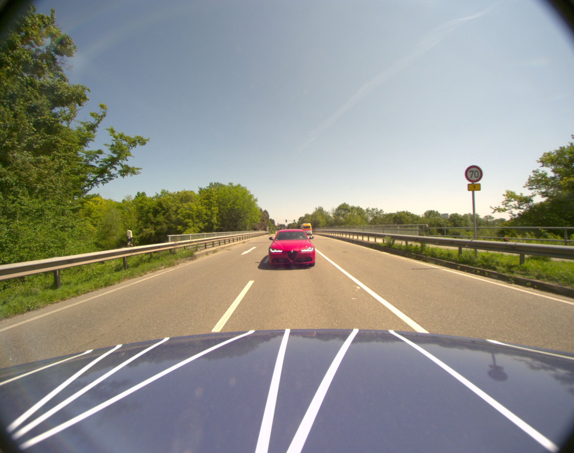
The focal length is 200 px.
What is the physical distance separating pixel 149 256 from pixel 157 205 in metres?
46.6

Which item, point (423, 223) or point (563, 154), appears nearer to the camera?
point (563, 154)

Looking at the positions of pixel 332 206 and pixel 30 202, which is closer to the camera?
pixel 30 202

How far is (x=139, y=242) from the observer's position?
144 feet

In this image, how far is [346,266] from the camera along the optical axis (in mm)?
8229

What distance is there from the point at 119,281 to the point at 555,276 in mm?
11829

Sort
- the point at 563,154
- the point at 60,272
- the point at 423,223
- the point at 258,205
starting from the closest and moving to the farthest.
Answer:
the point at 60,272 → the point at 563,154 → the point at 258,205 → the point at 423,223

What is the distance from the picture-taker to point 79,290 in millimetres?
5447

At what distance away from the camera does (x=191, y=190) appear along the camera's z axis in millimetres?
57391

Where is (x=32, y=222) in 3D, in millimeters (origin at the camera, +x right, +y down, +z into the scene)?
(-8433, -197, 6639)

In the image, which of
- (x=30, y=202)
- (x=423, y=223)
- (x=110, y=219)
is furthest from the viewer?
(x=423, y=223)

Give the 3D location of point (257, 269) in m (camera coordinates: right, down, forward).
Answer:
(-1.24, 1.65, 8.11)

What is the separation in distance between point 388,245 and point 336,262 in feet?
14.2

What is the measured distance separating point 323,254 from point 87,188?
1595 centimetres

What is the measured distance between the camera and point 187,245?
10.6m

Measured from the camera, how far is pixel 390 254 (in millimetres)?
11075

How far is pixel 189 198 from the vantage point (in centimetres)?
4722

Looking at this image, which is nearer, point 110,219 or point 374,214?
point 110,219

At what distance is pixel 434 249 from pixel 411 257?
1680mm

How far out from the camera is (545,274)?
201 inches

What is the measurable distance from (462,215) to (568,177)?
75402mm

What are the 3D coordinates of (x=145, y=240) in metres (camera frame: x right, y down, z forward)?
(-31.83, 2.70, 44.95)

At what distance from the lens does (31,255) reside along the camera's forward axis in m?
6.00
